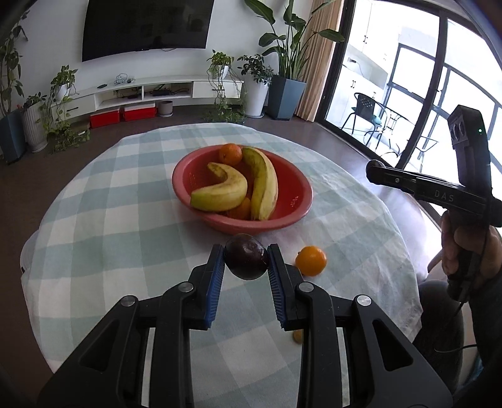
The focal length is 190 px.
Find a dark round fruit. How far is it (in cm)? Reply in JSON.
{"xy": [246, 258], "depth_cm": 10.5}
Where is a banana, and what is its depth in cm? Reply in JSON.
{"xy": [223, 196], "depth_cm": 19.6}
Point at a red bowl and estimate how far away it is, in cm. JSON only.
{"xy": [192, 174], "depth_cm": 28.5}
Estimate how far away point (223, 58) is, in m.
1.54
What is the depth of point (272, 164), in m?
0.33
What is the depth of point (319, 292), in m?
0.07
